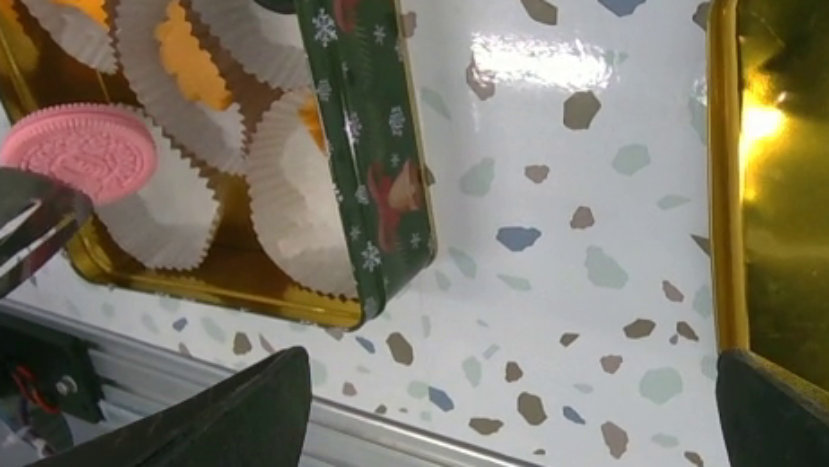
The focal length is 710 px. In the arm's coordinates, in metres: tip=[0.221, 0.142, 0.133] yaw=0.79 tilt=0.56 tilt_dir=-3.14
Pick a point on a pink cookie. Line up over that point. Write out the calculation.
Pink cookie: at (95, 148)
Spot straight below the gripper: (657, 178)
Offset right in the picture ≈ -0.155 m
Offset up in the picture ≈ 0.020 m
Picture right, in the arm's axes = (cos(yaw), sin(yaw)) = (cos(0.79), sin(0.79)) = (0.704, 0.710)
Picture up, in the arm's axes = (-sin(yaw), cos(yaw)) = (-0.710, 0.704)
Move = offset right × picture right + offset up × picture up = -0.155 × (0.704, 0.710) + 0.020 × (-0.710, 0.704) = (-0.123, -0.096) m
Target = tip + move = (0.221, 0.142) + (-0.123, -0.096) = (0.098, 0.046) m
Distance to move = √((-0.123)² + (-0.096)²) = 0.156 m
Lined up before moving (within 0.02 m)? 0.156 ≥ 0.02, so no
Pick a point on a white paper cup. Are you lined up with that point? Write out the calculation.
White paper cup: at (295, 207)
Spot straight below the gripper: (657, 178)
Offset right in the picture ≈ -0.149 m
Offset up in the picture ≈ -0.028 m
Picture right, in the arm's axes = (cos(yaw), sin(yaw)) = (cos(0.79), sin(0.79)) = (0.704, 0.710)
Picture up, in the arm's axes = (-sin(yaw), cos(yaw)) = (-0.710, 0.704)
Move = offset right × picture right + offset up × picture up = -0.149 × (0.704, 0.710) + (-0.028) × (-0.710, 0.704) = (-0.085, -0.126) m
Target = tip + move = (0.221, 0.142) + (-0.085, -0.126) = (0.136, 0.016) m
Distance to move = √((-0.085)² + (-0.126)²) = 0.152 m
Lined up (within 0.02 m)? 0.152 ≥ 0.02, so no
